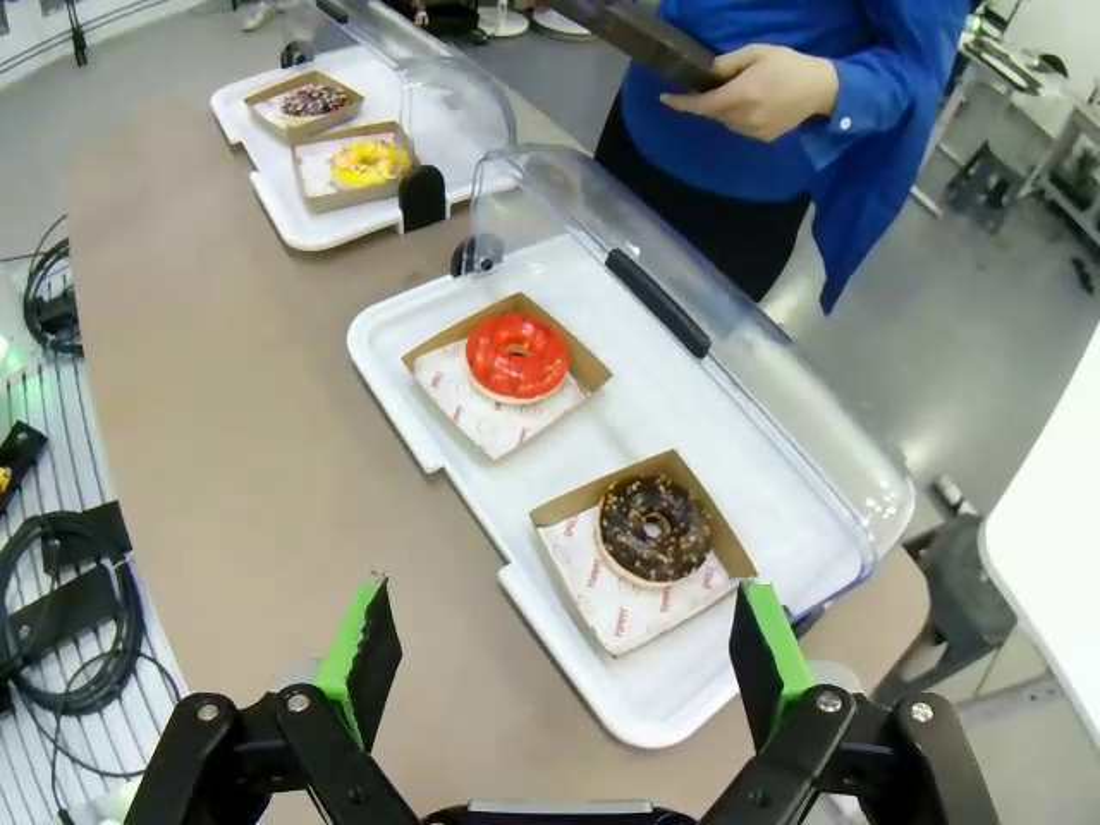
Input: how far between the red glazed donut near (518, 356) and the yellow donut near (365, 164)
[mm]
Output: 344 millimetres
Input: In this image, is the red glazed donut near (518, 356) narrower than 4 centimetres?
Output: No
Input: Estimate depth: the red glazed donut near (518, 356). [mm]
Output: 542 millimetres
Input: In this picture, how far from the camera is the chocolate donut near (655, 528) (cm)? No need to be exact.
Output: 48 centimetres
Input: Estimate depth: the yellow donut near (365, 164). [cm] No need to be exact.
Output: 68 centimetres
